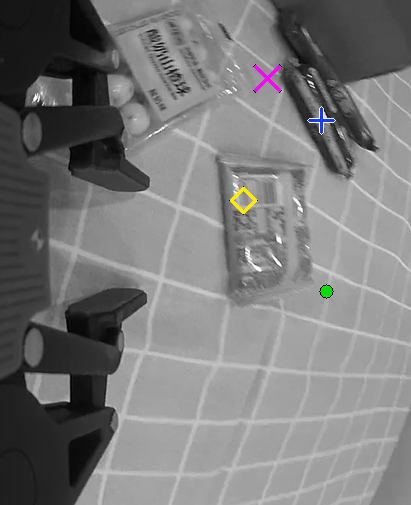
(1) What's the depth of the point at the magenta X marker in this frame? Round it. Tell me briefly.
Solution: Roughly 21 cm.
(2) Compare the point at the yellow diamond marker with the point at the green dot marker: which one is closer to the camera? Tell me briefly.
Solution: Should be the point at the yellow diamond marker.
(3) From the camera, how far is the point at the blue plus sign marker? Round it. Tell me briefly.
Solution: The depth is 22 cm.
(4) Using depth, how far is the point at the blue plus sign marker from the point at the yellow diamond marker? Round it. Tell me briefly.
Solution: Looks like 8 cm.
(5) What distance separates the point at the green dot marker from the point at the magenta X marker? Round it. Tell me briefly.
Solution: About 15 cm.
